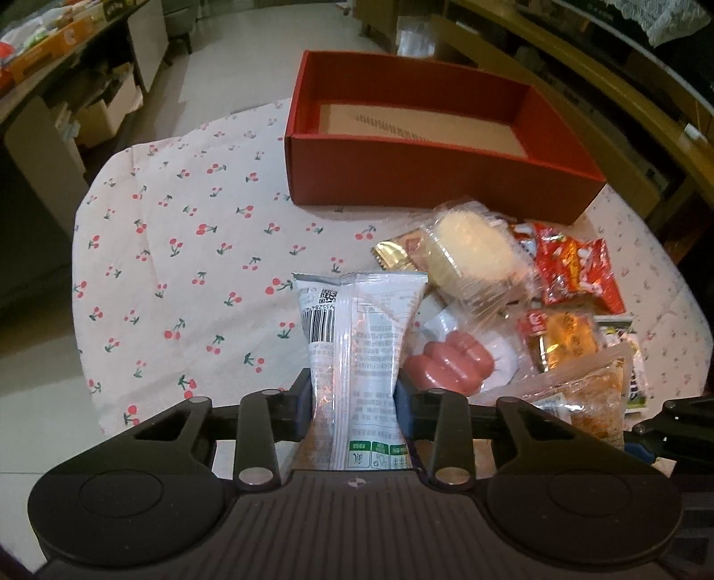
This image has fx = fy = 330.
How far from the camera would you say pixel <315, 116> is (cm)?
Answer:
31.9 cm
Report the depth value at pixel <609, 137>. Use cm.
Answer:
34.1 cm
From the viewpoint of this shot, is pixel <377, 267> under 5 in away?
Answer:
Nope
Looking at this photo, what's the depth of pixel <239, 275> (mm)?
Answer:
226 mm
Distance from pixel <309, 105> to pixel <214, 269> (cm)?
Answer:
20.3 cm
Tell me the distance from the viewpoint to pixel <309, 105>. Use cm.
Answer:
30.2 cm
